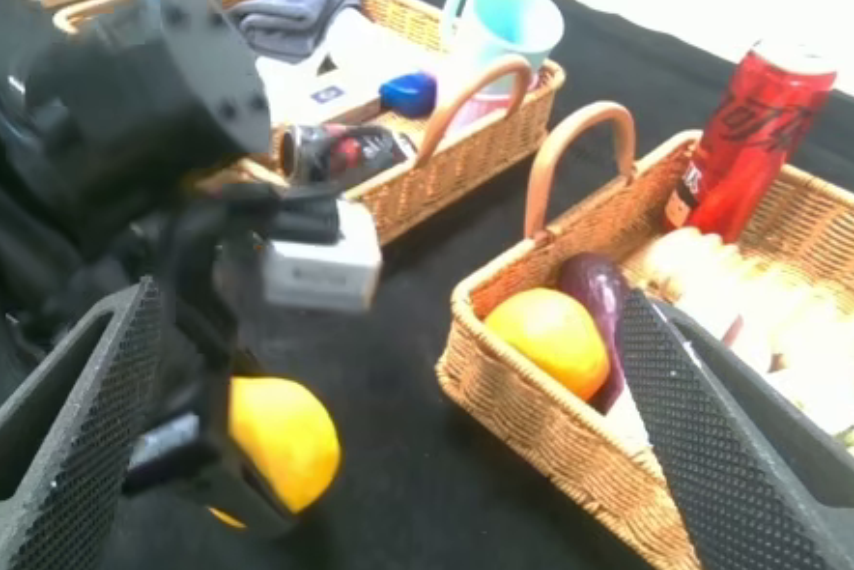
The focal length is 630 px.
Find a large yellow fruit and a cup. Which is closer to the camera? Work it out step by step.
Large yellow fruit: at (541, 321), depth ≈ 34.3 cm
Cup: at (507, 18), depth ≈ 53.7 cm
Comparison: 34.3 < 53.7
Closer: large yellow fruit
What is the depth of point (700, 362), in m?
0.10
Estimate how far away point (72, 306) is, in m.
0.22
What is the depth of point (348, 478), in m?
0.36
